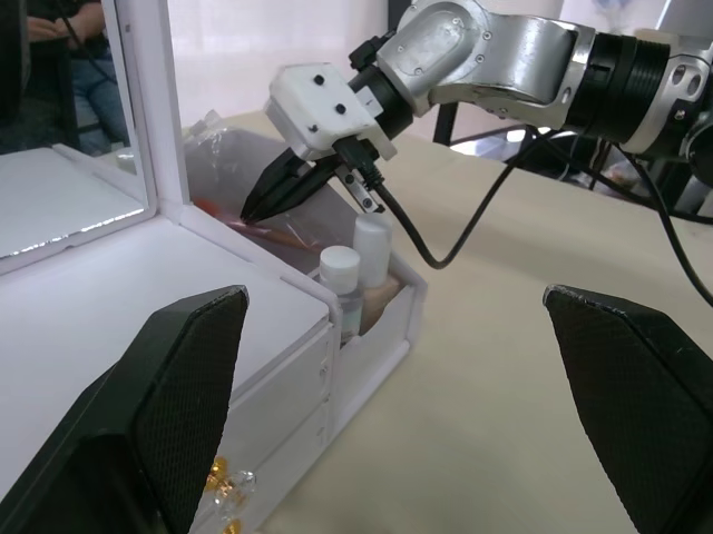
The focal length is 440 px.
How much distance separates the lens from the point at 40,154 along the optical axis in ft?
0.961

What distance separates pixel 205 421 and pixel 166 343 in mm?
17

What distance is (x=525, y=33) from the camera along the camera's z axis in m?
0.246

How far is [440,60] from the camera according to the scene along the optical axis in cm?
25.6

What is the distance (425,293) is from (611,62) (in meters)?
0.179

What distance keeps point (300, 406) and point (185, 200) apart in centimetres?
13.1

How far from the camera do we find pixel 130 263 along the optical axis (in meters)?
0.233

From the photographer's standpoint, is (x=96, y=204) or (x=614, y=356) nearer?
(x=614, y=356)

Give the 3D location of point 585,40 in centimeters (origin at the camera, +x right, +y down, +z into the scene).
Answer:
(13.1, -12.7, 24.7)

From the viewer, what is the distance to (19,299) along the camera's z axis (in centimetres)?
20.2

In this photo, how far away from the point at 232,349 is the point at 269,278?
139 mm

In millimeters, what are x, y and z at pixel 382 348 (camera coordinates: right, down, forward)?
(18, 58, 298)

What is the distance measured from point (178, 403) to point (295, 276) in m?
0.157

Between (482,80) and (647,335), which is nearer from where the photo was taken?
(647,335)

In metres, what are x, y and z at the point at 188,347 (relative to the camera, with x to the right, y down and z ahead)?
(-0.027, 0.014, 0.070)

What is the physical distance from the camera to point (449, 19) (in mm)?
252

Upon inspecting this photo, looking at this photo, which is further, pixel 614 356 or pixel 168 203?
pixel 168 203

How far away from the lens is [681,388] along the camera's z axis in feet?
0.201

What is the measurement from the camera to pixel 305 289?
8.64 inches

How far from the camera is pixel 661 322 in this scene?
73mm
